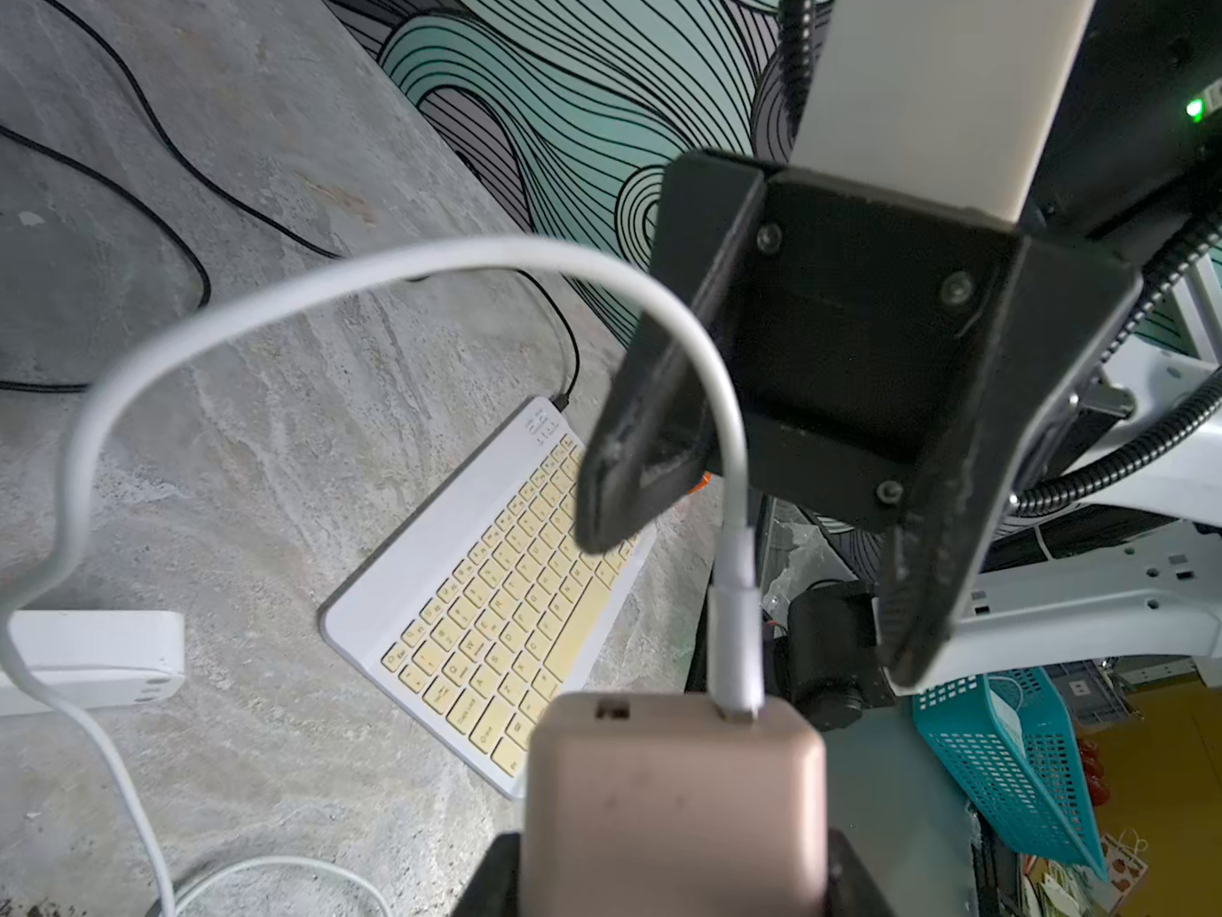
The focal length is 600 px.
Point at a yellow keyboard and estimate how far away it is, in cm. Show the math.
Pixel: (492, 637)
Edges: (424, 509), (593, 659)
Apparent size = √((593 − 424)² + (659 − 509)²) = 226 px
True size ≈ 14.5 cm
Distance from the camera = focal length × true size / apparent size = 600 × 14.5 / 226 = 38.5 cm
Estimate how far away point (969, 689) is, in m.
0.680
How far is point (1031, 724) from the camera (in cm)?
88.4
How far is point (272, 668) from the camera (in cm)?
28.4
